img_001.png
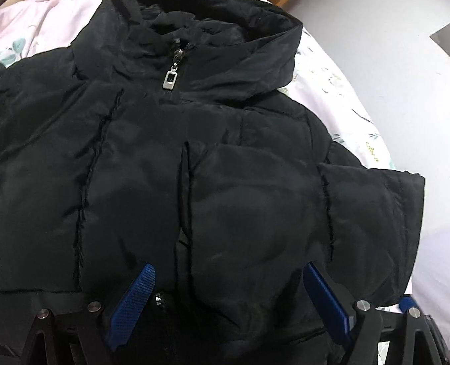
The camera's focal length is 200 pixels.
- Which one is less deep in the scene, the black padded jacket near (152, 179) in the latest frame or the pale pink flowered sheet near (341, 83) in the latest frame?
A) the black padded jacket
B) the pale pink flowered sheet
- A
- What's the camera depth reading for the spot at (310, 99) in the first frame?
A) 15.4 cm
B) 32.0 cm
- B
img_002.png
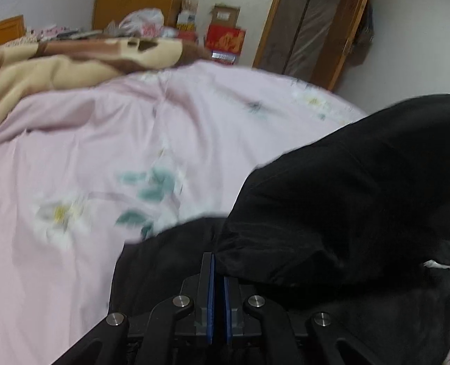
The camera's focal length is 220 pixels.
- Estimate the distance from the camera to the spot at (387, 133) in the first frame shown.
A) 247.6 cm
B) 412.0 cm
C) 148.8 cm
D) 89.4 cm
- D
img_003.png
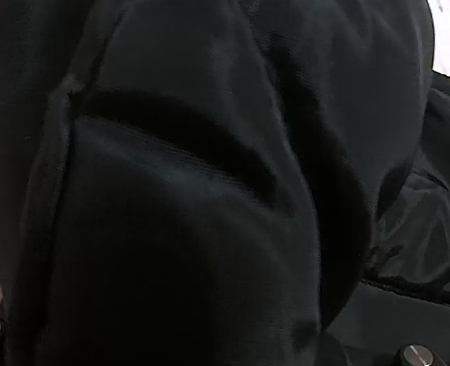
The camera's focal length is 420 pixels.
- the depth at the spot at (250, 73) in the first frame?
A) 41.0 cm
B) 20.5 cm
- B
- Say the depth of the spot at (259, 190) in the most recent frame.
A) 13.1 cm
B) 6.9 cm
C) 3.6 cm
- B
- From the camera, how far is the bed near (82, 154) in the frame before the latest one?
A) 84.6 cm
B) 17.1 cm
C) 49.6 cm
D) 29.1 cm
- D
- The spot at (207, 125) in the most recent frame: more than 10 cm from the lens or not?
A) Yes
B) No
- B
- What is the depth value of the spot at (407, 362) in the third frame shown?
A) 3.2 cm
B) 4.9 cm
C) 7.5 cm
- C
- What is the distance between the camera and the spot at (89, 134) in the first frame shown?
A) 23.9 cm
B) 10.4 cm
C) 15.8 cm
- B
